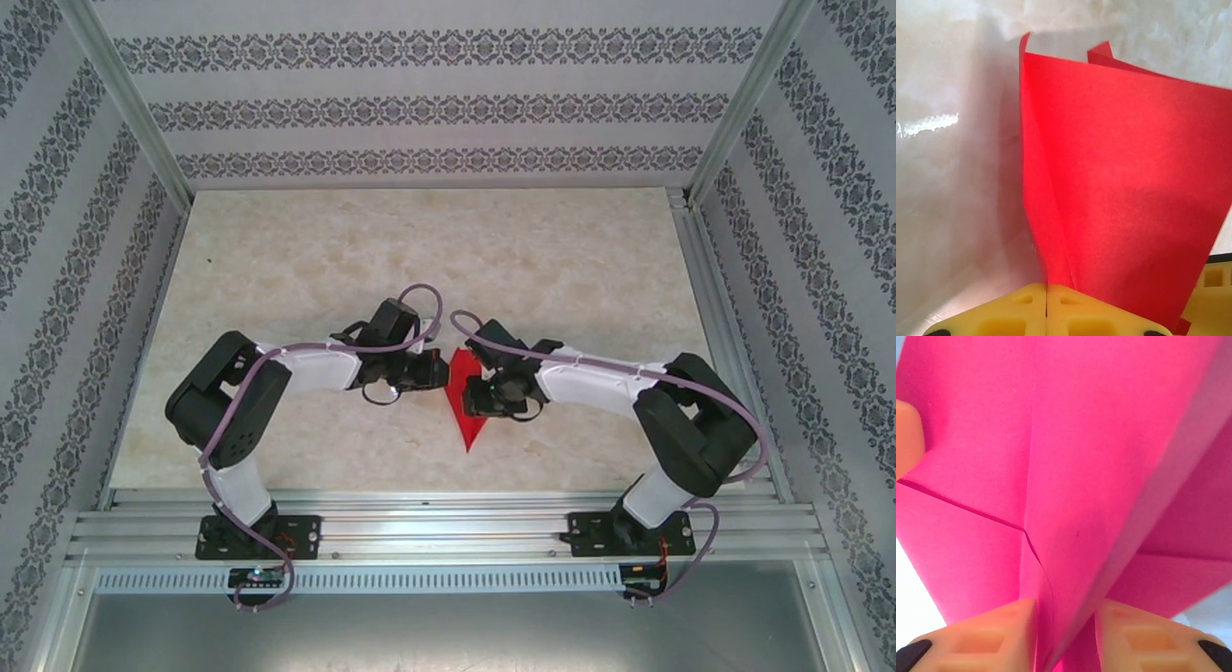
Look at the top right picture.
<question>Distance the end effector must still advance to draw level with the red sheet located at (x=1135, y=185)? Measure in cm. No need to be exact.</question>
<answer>Something like 3 centimeters.</answer>
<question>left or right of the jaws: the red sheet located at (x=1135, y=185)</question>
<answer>I'd say right.</answer>
